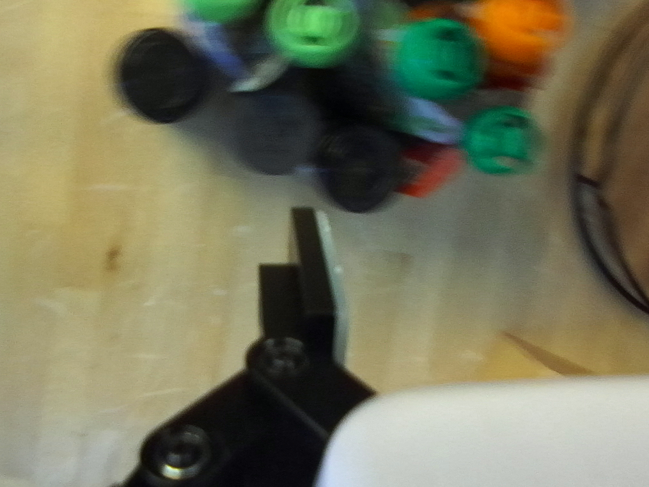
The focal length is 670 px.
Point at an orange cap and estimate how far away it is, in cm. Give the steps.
Position in the image: (522, 25)
Opposite edges: (483, 45), (569, 10)
Apparent size = √((569 - 483)² + (45 - 10)²) = 93 px
Physical size ≈ 3.6 cm
Depth = focal length × physical size / apparent size = 670 × 3.6 / 93 = 25.9 cm
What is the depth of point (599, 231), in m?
0.428
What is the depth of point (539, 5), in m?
0.269
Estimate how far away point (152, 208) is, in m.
0.432
